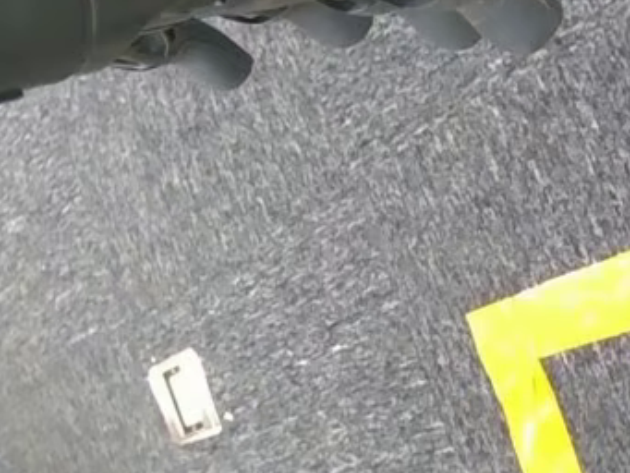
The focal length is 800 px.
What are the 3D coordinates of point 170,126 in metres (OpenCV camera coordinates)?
(-0.084, -0.064, 0.485)

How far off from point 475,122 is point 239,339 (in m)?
0.18

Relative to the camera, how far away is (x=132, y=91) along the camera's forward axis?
0.51 meters

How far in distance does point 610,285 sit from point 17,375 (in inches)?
17.80

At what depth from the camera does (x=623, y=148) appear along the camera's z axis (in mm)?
314

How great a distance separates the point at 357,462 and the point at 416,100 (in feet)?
0.59

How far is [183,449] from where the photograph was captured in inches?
18.97

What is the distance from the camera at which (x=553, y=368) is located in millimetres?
330

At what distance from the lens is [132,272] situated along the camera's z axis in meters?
0.51

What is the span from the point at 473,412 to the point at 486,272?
0.211 feet

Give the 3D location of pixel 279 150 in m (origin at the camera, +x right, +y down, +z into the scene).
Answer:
(-0.018, -0.045, 0.430)

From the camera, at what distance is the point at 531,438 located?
1.103 ft

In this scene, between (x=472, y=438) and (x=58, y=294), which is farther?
(x=58, y=294)

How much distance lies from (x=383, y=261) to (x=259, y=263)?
83mm

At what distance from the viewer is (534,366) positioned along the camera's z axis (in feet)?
1.10

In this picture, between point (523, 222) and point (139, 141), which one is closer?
point (523, 222)

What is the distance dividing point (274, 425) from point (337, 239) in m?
0.11

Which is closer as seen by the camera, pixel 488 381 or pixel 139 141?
pixel 488 381

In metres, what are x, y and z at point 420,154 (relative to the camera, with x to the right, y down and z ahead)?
(0.050, -0.038, 0.374)

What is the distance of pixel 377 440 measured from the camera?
0.39 metres

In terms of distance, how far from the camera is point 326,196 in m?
0.41
